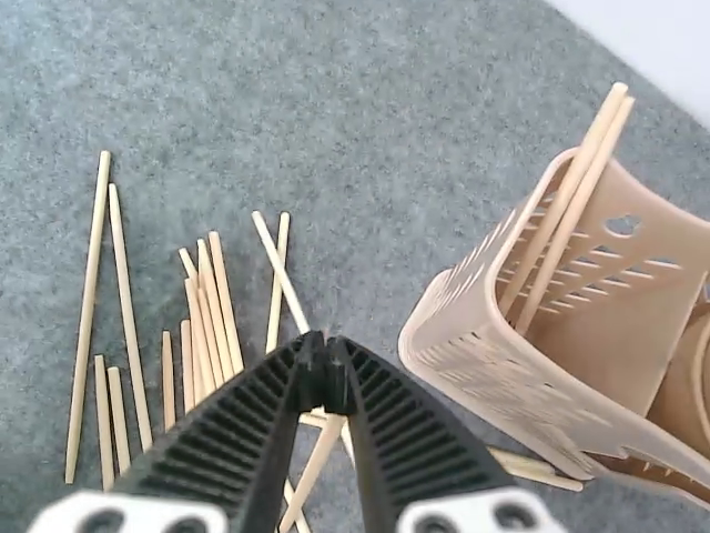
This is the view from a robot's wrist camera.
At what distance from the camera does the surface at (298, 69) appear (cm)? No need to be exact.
Looks like 35 centimeters.
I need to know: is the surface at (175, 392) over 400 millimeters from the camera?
Nope.
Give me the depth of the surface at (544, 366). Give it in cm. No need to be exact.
Depth: 15 centimeters.
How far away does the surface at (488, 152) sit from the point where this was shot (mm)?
Estimated at 347 millimeters.
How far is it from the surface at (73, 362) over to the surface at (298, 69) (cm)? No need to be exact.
Approximately 23 centimeters.
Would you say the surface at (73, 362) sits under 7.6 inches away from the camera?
Nope.
